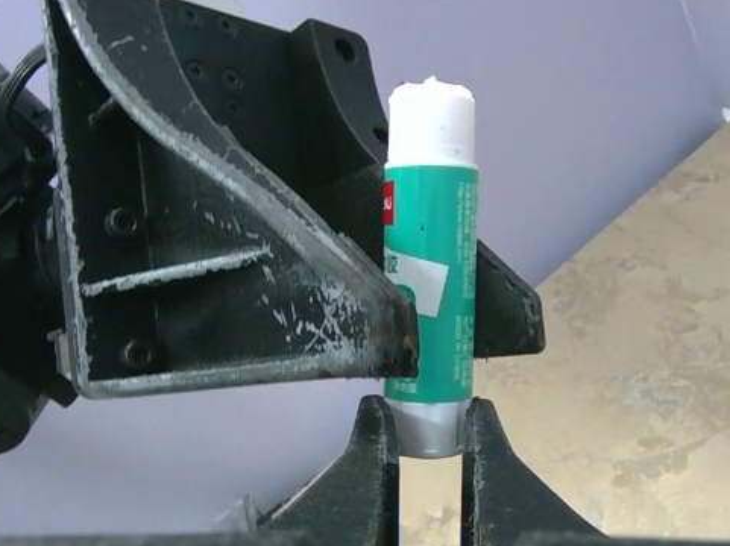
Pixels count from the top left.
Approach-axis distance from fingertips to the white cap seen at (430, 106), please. approx. 39 mm
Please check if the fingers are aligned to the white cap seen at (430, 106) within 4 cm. no
